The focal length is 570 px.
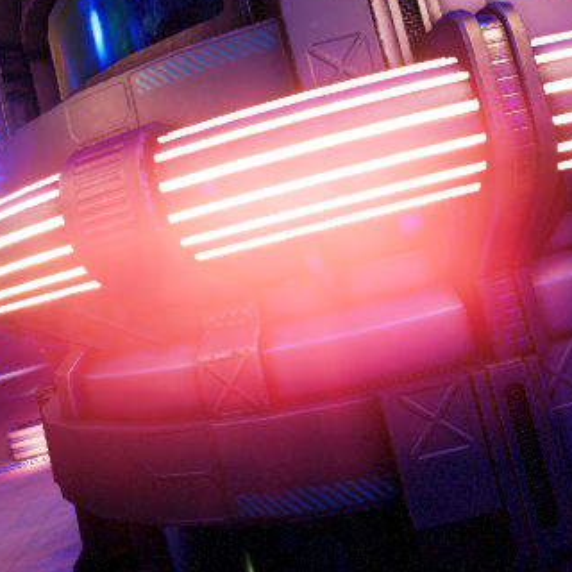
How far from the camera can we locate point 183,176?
2.88 m

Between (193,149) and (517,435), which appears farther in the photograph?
(517,435)

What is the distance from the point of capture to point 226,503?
3866 mm

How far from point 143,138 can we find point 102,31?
7.95 feet

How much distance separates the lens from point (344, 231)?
123 inches

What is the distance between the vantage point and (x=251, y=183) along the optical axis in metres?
2.80

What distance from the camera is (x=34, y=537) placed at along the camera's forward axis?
11.3 metres

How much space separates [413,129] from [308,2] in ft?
3.82

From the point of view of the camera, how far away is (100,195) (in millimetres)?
2929

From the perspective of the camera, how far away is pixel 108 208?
2.92m

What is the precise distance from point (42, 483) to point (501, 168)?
14.6 metres

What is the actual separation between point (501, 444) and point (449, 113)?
6.14 ft

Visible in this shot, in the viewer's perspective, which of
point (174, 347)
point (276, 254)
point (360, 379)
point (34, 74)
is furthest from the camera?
point (34, 74)

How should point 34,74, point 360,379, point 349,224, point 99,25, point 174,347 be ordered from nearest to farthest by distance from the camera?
1. point 349,224
2. point 360,379
3. point 174,347
4. point 99,25
5. point 34,74

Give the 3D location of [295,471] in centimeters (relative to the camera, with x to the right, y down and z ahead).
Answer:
(7, 108, 366)

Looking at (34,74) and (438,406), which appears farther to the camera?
(34,74)

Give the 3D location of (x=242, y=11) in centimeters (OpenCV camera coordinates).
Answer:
(-28, -181, 354)

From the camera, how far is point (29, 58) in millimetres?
6128

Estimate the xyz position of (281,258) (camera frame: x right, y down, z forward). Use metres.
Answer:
(-0.02, -0.18, 3.39)

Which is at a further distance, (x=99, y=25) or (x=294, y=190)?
(x=99, y=25)

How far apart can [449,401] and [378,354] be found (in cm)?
50

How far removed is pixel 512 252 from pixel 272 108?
1589 mm

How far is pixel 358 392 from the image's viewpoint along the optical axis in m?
3.58
